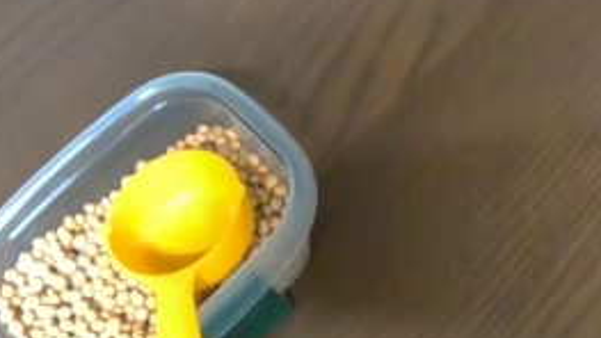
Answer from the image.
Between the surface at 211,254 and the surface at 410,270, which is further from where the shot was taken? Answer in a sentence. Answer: It's the surface at 410,270.
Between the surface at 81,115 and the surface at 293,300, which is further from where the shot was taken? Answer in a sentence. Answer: It's the surface at 81,115.
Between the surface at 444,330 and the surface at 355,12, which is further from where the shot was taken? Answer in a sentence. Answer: It's the surface at 355,12.
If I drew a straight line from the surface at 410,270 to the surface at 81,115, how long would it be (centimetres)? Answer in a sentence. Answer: I'd say 22.9 cm.
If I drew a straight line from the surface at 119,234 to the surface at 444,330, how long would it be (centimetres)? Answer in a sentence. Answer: The distance is about 15.4 cm.
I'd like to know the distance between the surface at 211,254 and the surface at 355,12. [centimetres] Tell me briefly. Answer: Best guess: 19.6 cm.
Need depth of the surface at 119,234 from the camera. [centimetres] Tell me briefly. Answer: 33.0 cm or so.
